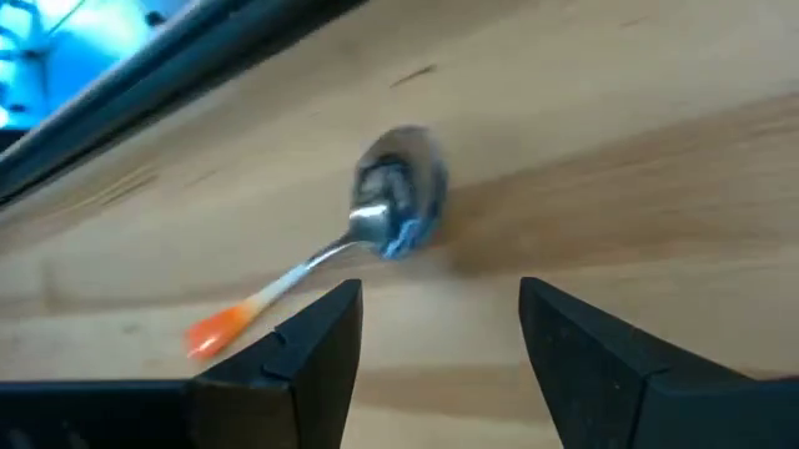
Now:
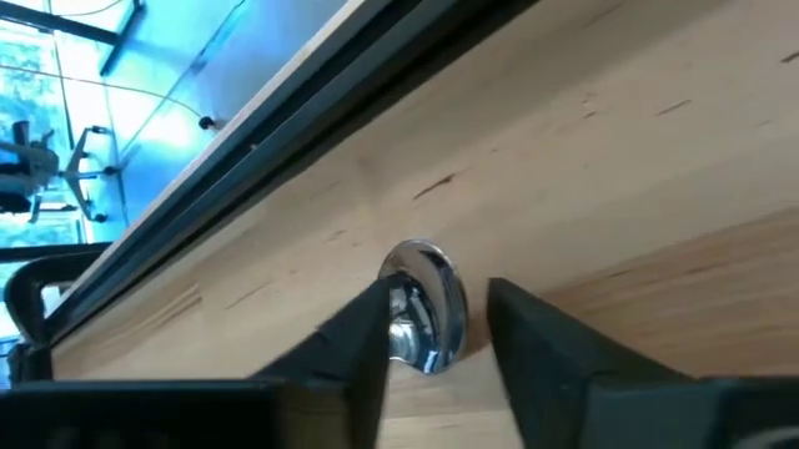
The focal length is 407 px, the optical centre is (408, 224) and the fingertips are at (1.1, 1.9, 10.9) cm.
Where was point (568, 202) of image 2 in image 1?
[537, 98]
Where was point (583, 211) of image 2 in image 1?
[549, 106]
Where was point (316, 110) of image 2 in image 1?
out of view
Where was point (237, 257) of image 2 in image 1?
[202, 135]
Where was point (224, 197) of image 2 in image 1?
[187, 72]
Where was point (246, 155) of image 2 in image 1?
[221, 24]
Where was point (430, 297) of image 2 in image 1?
[414, 176]
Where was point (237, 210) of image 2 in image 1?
[207, 85]
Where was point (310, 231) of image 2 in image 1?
[283, 112]
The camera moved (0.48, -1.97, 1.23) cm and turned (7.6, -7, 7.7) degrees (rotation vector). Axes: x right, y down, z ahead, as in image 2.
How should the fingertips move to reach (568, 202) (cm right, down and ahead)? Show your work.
In image 1: (537, 98)
Lens distortion: small
Without the rotation = (537, 98) rotated by (-7.6, 7, -7.7) degrees = (573, 131)
Disparity in y = 131 - 202 = -71 px
Pixels from centre = 131 - 224 = -93 px
Depth = (focal length · move down - pixels from centre · move ahead) / disparity = (407 · (-1.97) - (-93) · 1.23) / (-71) = (-801.79 - (-114.39)) / (-71) = -687.4 / (-71) = 9.7 cm
Right of the camera = (x - centre x) · depth / focal length = (568 - 408) · 9.7 / 407 = 3.8 cm
Down from the camera = (y - centre y) · depth / focal length = (202 - 224) · 9.7 / 407 = -0.5 cm
From the fingertips = (right, down, depth) - fingertips = (3.8, -0.5, 9.7) - (1.1, 1.9, 10.9) = (2.7, -2.4, -1.2) cm
Would the fingertips close on that exact spot? no
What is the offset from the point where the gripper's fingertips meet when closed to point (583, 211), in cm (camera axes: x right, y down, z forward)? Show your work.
In image 1: (549, 106)
Lens distortion: small
Without the rotation = (549, 106) rotated by (-7.6, 7, -7.7) degrees = (587, 137)
Disparity in y = 137 - 211 = -74 px
Pixels from centre = 137 - 224 = -87 px
Depth = (focal length · move down - pixels from centre · move ahead) / disparity = (407 · (-1.97) - (-87) · 1.23) / (-74) = (-801.79 - (-107.01)) / (-74) = -694.78 / (-74) = 9.4 cm
Right of the camera = (x - centre x) · depth / focal length = (583 - 408) · 9.4 / 407 = 4.0 cm
Down from the camera = (y - centre y) · depth / focal length = (211 - 224) · 9.4 / 407 = -0.3 cm
From the fingertips = (right, down, depth) - fingertips = (4.0, -0.3, 9.4) - (1.1, 1.9, 10.9) = (2.9, -2.2, -1.5) cm
Would the fingertips close on that exact spot? no
